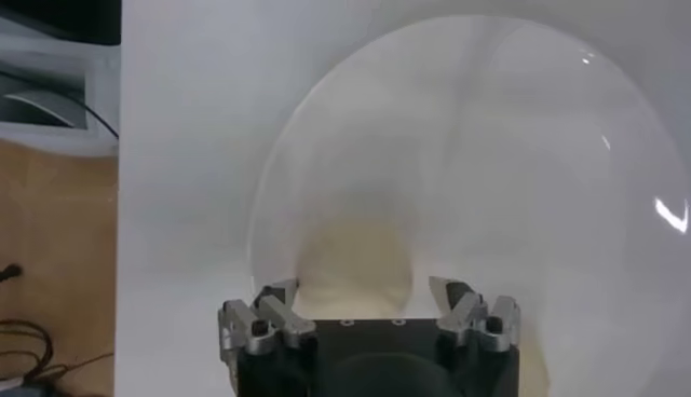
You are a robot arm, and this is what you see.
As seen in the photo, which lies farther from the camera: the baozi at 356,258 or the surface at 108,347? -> the surface at 108,347
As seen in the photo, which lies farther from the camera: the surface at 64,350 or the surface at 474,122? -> the surface at 64,350
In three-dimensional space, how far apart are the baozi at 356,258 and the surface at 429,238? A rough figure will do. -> 54 millimeters
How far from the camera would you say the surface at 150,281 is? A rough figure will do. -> 240 millimeters
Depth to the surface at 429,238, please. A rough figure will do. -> 255 millimeters
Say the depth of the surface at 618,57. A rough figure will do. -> 264 millimeters
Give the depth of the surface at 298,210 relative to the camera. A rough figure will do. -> 238 millimeters
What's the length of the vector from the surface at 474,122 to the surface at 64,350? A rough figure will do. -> 1253 millimeters
